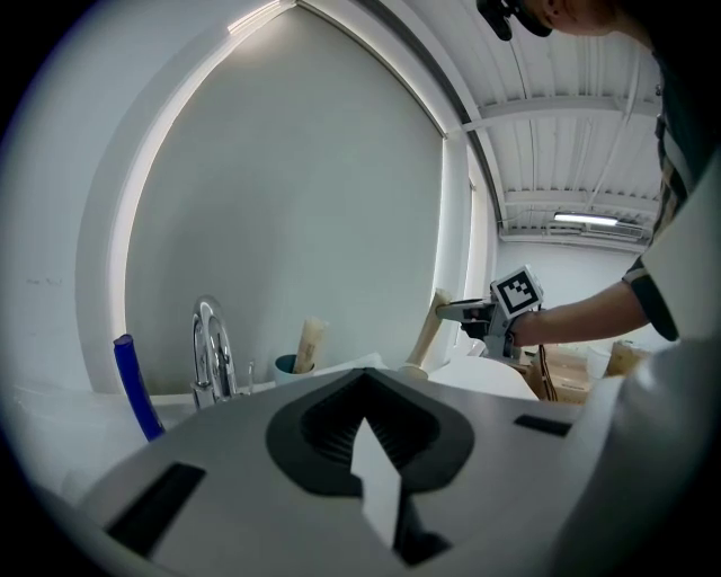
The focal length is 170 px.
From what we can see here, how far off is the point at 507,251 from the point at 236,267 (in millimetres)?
4371

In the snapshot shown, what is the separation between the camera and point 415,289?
98.2 centimetres

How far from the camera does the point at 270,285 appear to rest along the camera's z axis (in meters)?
0.444

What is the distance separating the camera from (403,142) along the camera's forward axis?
2.551 feet

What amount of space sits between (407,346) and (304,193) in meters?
0.964

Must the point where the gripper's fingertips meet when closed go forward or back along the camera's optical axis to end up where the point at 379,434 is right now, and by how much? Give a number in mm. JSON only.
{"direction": "back", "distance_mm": 23}

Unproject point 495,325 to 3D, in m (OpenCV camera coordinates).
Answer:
(0.225, 0.062, 0.239)

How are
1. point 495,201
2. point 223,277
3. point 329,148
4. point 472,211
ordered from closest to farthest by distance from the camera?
1. point 223,277
2. point 329,148
3. point 472,211
4. point 495,201

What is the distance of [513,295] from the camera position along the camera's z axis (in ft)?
0.697

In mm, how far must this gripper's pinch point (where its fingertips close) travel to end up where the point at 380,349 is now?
760

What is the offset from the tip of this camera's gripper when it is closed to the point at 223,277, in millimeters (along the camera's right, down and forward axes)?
(-351, -80, 246)

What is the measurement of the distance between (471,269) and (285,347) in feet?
6.824

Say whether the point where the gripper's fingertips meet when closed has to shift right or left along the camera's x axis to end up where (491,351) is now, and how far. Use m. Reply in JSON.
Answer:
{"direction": "right", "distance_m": 0.230}

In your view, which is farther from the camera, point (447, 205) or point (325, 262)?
point (447, 205)

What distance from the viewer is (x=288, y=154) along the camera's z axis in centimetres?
41.3

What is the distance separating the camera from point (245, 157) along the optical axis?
0.334m

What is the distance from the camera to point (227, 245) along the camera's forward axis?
35.2cm

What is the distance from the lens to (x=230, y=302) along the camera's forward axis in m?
0.373

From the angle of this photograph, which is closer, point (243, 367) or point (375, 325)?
point (243, 367)

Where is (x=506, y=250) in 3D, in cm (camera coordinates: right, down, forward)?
(311.8, -81.4, 295.4)

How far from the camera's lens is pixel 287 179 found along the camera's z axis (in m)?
0.428

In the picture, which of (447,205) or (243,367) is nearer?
(243,367)

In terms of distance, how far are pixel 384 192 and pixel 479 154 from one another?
179.0cm

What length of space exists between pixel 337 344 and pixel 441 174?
1439mm

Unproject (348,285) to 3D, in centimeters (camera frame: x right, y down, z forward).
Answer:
(-4.7, -1.1, 63.6)

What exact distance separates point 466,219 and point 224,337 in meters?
1.465

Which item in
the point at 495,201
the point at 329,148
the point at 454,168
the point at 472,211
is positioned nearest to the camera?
the point at 329,148
